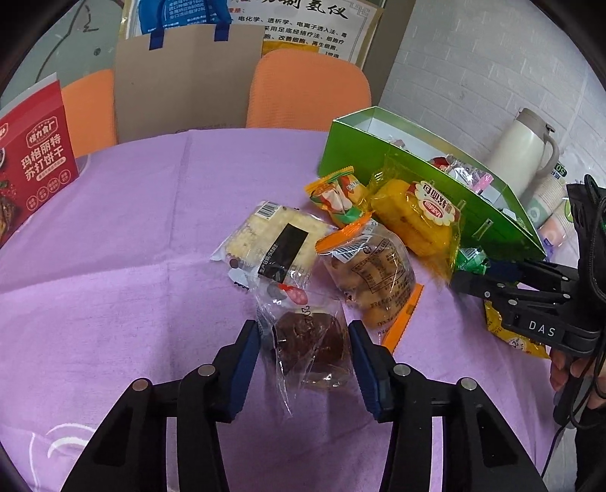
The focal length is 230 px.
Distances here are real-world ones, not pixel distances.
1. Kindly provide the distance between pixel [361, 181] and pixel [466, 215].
11.3 cm.
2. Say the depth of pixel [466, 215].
18.6 cm.
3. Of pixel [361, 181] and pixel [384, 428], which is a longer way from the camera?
Pixel [361, 181].
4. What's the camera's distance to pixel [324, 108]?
52.7 cm.
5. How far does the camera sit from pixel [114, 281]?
12.1 cm.
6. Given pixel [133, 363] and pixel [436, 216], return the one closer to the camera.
Pixel [133, 363].
